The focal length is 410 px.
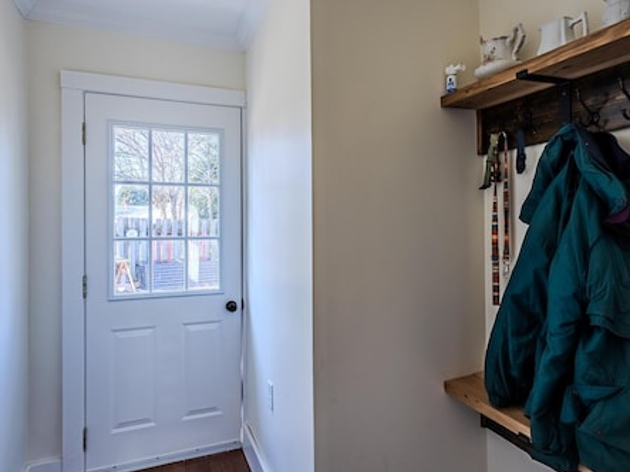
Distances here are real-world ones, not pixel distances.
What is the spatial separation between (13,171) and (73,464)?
1.48m

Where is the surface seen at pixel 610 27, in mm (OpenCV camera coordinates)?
(700, -494, 934)

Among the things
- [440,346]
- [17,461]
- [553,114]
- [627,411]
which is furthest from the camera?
[17,461]

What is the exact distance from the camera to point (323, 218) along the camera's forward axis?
1390 millimetres

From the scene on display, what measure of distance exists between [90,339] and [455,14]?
2.30 metres

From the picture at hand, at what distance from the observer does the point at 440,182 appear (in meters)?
1.54

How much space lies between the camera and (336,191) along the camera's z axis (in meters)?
1.40

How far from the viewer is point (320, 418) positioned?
1400 mm

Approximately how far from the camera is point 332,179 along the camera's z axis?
4.57ft

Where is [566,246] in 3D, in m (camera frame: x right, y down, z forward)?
(0.67, 0.03, 1.07)

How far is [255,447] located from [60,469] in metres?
0.96

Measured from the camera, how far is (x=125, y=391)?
225 cm

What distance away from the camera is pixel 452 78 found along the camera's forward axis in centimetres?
150

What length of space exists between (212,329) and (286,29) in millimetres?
1642

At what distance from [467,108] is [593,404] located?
106cm

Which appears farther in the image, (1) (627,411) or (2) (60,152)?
(2) (60,152)

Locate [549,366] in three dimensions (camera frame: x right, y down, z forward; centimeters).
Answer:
(61, 34, 106)

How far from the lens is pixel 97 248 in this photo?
7.19 ft

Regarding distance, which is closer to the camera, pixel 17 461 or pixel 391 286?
pixel 391 286

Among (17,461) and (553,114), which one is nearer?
(553,114)

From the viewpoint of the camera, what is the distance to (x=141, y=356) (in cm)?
228

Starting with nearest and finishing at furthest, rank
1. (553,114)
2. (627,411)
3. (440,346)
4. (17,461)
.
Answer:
(627,411), (553,114), (440,346), (17,461)

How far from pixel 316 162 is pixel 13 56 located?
158cm
